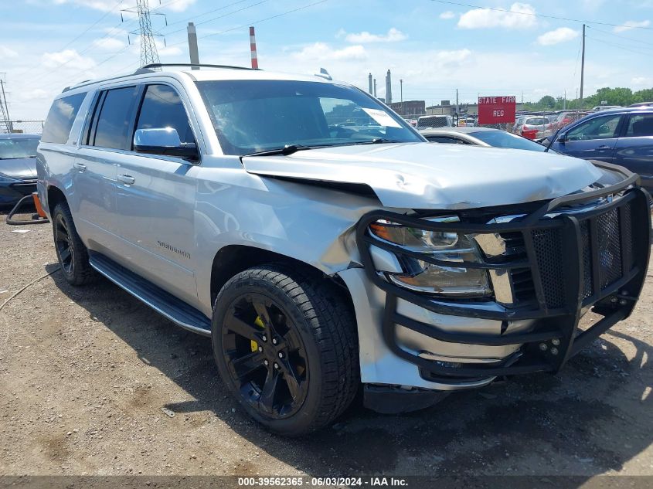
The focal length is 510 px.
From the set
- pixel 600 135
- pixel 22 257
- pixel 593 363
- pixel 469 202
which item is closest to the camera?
pixel 469 202

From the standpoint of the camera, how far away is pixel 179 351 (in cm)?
373

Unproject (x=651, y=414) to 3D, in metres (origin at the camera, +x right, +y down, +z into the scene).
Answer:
(1.72, 0.90, 2.72)

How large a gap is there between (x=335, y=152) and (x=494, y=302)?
3.92 ft

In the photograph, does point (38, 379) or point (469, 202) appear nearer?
point (469, 202)

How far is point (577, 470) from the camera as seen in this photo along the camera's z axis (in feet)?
7.64

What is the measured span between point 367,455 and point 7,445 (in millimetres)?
1906

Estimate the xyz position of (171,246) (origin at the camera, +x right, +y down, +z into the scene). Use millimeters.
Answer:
(-965, 14, 3191)

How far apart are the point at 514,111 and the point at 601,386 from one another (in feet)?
61.2

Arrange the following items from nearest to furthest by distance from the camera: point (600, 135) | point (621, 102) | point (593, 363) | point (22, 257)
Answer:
point (593, 363) → point (22, 257) → point (600, 135) → point (621, 102)

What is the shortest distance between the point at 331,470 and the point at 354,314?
752 mm

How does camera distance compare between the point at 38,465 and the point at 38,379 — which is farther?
the point at 38,379

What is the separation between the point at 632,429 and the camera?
260 centimetres

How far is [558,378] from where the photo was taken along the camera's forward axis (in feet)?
10.2

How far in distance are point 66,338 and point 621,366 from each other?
3.99m

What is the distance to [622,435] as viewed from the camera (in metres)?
2.56

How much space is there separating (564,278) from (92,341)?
3403 mm

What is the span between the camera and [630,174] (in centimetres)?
283

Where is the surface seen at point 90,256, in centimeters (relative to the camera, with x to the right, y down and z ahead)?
(-221, 12, 480)

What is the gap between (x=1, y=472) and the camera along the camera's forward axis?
251cm

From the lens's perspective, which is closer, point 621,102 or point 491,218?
point 491,218

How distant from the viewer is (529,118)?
25281 mm

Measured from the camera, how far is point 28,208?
10.5 m
